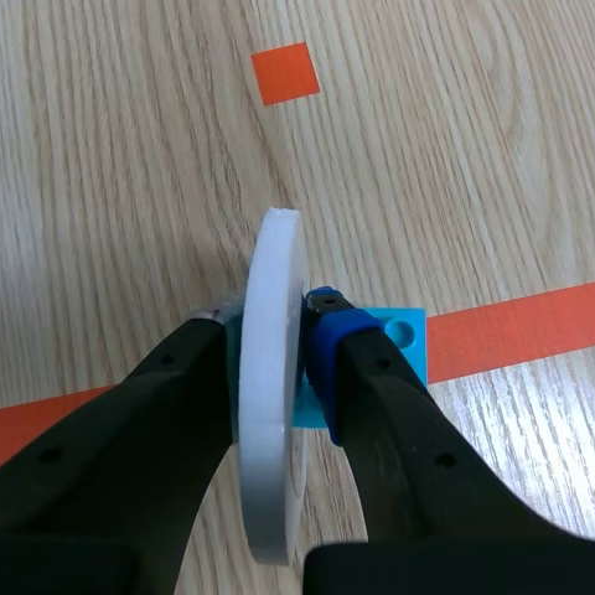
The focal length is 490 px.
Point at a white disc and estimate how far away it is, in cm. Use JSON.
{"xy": [272, 446], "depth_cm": 7.5}
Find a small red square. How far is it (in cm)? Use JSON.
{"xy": [283, 68], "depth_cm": 16.7}
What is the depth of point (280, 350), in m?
0.08
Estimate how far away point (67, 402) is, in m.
0.14
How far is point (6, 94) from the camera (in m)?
0.16
